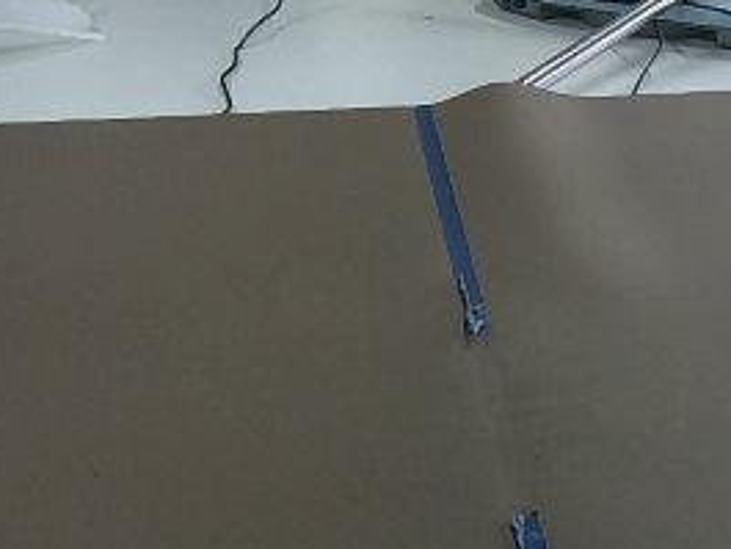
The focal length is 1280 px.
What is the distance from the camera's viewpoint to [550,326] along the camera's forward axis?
528mm

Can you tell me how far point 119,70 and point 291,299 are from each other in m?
0.60

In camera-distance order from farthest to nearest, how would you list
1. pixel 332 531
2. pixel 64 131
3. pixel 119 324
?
pixel 64 131, pixel 119 324, pixel 332 531

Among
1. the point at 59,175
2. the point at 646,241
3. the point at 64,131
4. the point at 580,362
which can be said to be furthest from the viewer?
the point at 64,131

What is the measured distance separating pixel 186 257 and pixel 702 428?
0.822 ft

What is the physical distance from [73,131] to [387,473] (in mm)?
351

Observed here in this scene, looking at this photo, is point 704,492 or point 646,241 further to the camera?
point 646,241

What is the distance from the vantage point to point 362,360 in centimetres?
51.3

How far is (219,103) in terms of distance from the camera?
3.375 feet

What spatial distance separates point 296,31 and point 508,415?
75.6 centimetres

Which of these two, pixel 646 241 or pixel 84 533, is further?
pixel 646 241

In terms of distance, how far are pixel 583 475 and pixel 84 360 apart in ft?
0.68

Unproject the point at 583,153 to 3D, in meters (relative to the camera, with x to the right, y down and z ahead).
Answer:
(0.115, -0.064, 0.671)

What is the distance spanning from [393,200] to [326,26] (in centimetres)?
58.3

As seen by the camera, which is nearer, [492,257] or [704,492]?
[704,492]

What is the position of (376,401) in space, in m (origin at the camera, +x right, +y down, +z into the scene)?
(0.004, 0.048, 0.488)

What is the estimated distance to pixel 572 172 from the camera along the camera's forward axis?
65.2 centimetres

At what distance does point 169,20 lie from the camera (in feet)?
3.95

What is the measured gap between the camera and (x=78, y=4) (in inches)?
49.55

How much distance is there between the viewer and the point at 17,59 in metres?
1.13

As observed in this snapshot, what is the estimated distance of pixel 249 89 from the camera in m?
1.05

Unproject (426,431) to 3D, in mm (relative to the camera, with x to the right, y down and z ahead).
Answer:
(22, 58, 468)

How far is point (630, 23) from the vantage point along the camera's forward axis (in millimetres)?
1034
